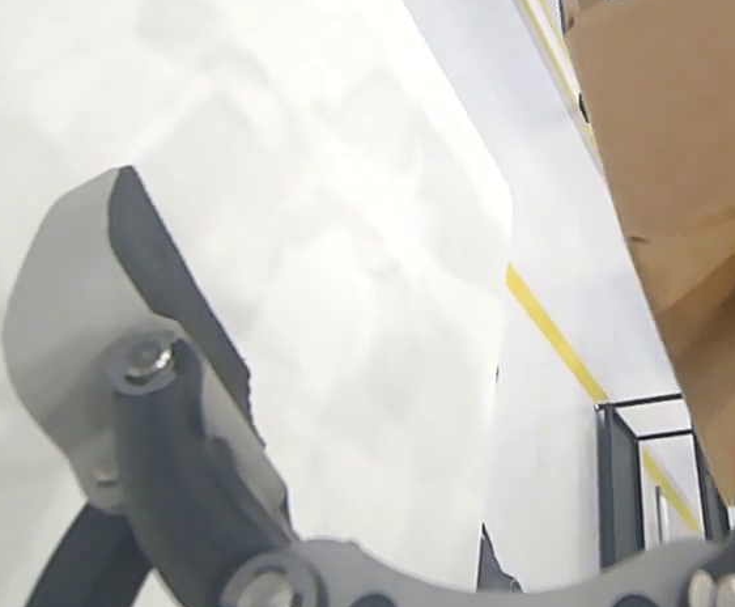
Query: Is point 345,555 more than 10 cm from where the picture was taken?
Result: no
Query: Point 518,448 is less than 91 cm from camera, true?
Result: no
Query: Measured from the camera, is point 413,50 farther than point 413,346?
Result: yes
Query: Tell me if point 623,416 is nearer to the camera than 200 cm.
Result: no
